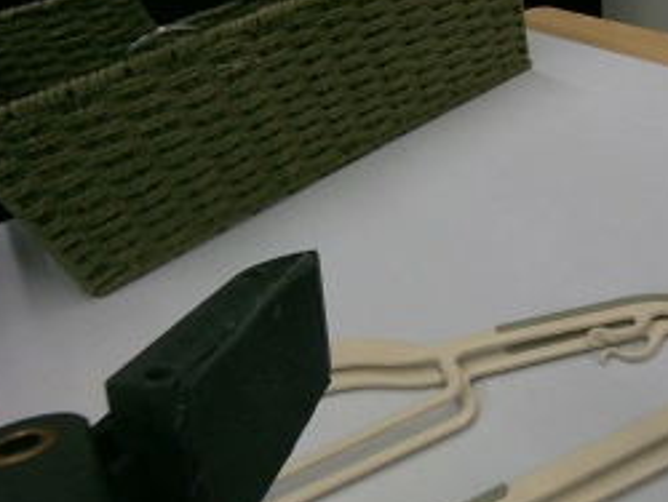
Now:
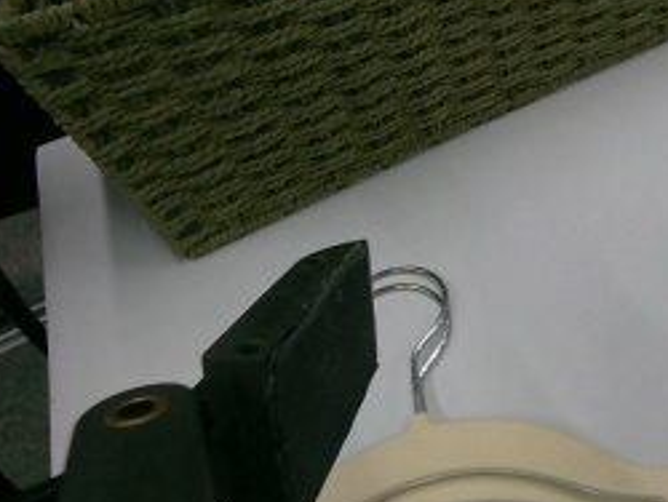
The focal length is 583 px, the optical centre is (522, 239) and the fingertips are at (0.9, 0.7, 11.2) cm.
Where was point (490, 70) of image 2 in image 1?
[326, 133]
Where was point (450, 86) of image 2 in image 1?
[296, 147]
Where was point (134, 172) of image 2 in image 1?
[51, 227]
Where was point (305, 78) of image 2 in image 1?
[182, 147]
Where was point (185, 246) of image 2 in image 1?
[95, 285]
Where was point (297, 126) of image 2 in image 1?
[179, 184]
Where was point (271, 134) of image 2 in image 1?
[159, 191]
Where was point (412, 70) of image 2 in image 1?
[264, 137]
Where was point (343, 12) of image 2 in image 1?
[205, 99]
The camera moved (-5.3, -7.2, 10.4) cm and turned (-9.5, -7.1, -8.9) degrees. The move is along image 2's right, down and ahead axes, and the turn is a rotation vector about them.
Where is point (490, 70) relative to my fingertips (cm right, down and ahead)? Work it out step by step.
Match in image 1: (326, 133)
Lens distortion: small
Without the rotation = (326, 133) rotated by (9.5, 7.1, 8.9) degrees = (422, 10)
Disparity in x = 422 - 490 = -68 px
Pixels from centre = 422 - 522 = -100 px
Depth = (focal length × move right - pixels from centre × move ahead) / disparity = (583 × (-5.3) - (-100) × 10.4) / (-68) = (-3089.9 - (-1040)) / (-68) = -2049.9 / (-68) = 30.1 cm
Right of the camera = (x - centre x) × depth / focal length = (490 - 522) × 30.1 / 583 = -1.7 cm
Down from the camera = (y - centre y) × depth / focal length = (70 - 239) × 30.1 / 583 = -8.7 cm
From the fingertips = (right, down, depth) - fingertips = (-1.7, -8.7, 30.1) - (0.9, 0.7, 11.2) = (-2.6, -9.4, 18.9) cm
Would the fingertips close on that exact spot? no
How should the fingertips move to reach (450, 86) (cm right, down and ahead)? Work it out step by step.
Match in image 1: (296, 147)
Lens distortion: small
Without the rotation = (296, 147) rotated by (9.5, 7.1, 8.9) degrees = (392, 21)
Disparity in y = 21 - 86 = -65 px
Pixels from centre = 21 - 239 = -218 px
Depth = (focal length × move down - pixels from centre × move ahead) / disparity = (583 × (-7.2) - (-218) × 10.4) / (-65) = (-4197.6 - (-2267.2)) / (-65) = -1930.4 / (-65) = 29.7 cm
Right of the camera = (x - centre x) × depth / focal length = (450 - 522) × 29.7 / 583 = -3.7 cm
Down from the camera = (y - centre y) × depth / focal length = (86 - 239) × 29.7 / 583 = -7.8 cm
From the fingertips = (right, down, depth) - fingertips = (-3.7, -7.8, 29.7) - (0.9, 0.7, 11.2) = (-4.6, -8.5, 18.5) cm
Would the fingertips close on that exact spot? no
